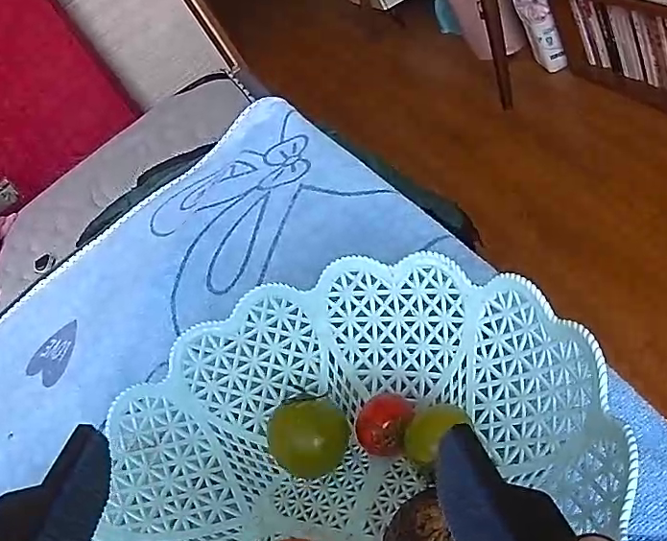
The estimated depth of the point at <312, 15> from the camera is 359.8 centimetres.
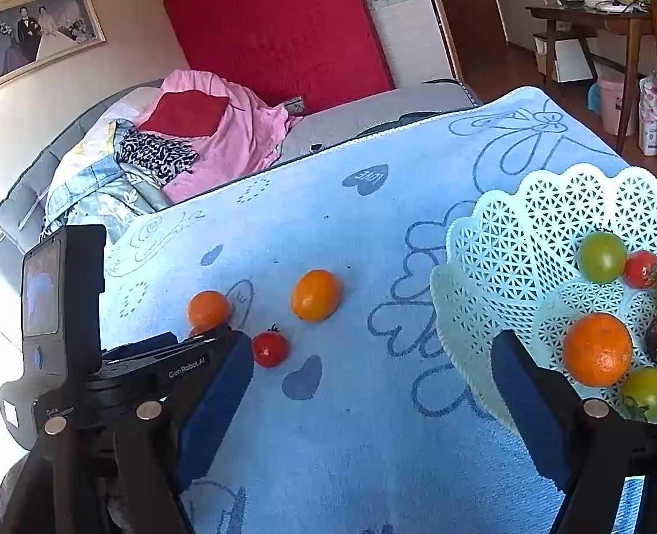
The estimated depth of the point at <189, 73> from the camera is 197.8 centimetres.
